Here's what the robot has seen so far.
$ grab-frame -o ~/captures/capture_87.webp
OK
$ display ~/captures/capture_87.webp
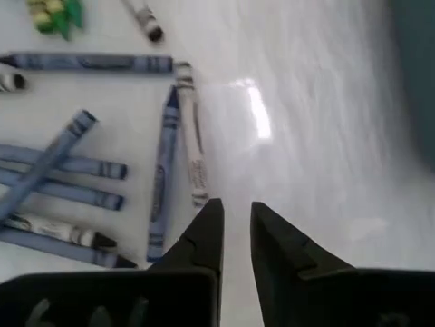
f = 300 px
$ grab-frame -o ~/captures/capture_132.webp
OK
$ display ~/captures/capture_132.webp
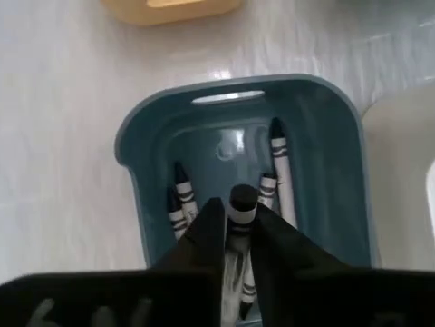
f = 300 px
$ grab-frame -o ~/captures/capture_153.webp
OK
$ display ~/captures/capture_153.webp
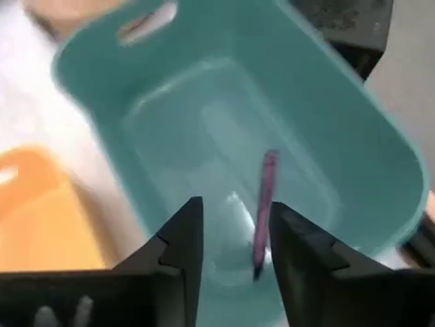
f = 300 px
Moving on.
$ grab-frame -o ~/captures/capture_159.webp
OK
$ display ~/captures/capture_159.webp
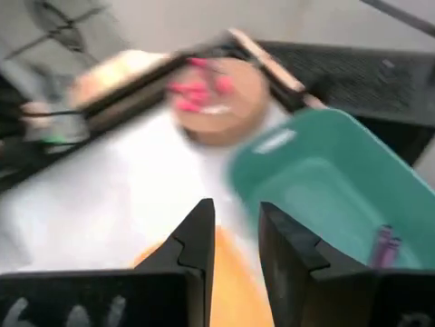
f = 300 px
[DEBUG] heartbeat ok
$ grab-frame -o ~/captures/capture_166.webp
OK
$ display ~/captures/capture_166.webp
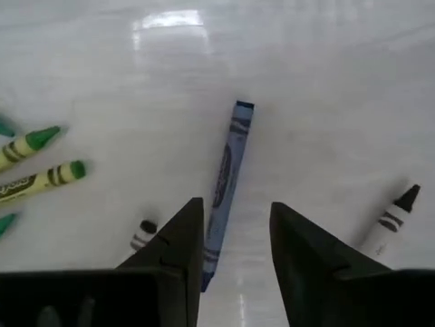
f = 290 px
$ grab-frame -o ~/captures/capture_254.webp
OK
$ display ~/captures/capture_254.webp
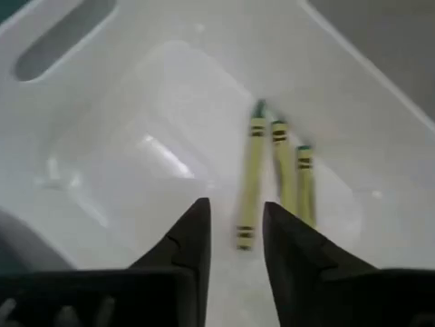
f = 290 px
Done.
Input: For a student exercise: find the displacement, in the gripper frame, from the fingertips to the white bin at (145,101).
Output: 2.0 inches to the left, 1.1 inches up, 3.6 inches forward
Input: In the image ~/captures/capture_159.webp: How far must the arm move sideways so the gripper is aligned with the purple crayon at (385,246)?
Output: 6.7 inches to the right
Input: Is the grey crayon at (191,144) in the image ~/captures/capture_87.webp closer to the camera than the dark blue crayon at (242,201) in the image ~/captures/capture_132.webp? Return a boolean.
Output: False
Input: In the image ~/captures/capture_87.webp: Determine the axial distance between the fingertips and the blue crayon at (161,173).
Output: 1.6 inches
